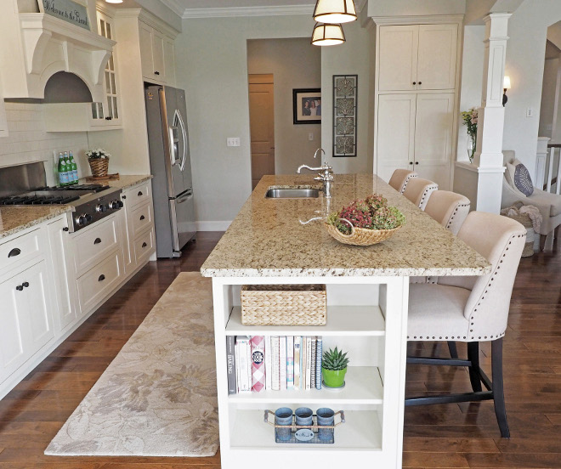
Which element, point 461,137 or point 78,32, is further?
point 461,137

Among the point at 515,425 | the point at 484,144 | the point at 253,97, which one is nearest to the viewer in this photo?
the point at 515,425

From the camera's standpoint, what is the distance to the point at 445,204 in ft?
9.04

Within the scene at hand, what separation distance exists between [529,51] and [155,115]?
423 centimetres

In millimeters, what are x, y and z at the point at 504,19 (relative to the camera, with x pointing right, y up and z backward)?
(2017, 1933, -4543)

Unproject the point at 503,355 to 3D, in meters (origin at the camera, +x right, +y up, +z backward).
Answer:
(1.32, -0.72, -2.99)

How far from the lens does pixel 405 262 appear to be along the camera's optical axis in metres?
1.73

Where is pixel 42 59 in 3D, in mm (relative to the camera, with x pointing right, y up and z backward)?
(-1592, 1176, -3381)

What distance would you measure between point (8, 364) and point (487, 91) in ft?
14.3

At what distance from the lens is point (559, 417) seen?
2.35 meters

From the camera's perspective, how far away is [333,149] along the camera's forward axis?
6.37 meters

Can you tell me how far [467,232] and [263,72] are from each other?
21.7ft

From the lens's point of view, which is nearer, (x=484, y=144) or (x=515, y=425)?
(x=515, y=425)

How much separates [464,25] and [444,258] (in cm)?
430

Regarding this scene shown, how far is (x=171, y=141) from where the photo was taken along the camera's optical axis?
5.07m

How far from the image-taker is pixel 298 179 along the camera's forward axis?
14.0 feet

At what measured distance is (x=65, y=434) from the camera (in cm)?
228

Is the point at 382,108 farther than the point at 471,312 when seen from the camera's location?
Yes

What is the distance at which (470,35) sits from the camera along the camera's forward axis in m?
5.16

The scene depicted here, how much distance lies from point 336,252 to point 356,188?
193 centimetres

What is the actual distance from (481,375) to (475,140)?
346 cm

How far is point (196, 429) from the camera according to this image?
90.2 inches

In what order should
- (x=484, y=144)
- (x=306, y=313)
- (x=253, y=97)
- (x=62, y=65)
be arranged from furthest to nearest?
(x=253, y=97)
(x=484, y=144)
(x=62, y=65)
(x=306, y=313)
